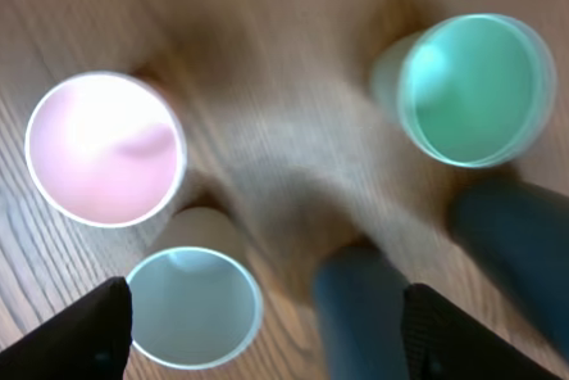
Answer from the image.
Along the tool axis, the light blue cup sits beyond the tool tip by 19.8 centimeters.
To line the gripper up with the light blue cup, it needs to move 12.9 centimeters to the right.
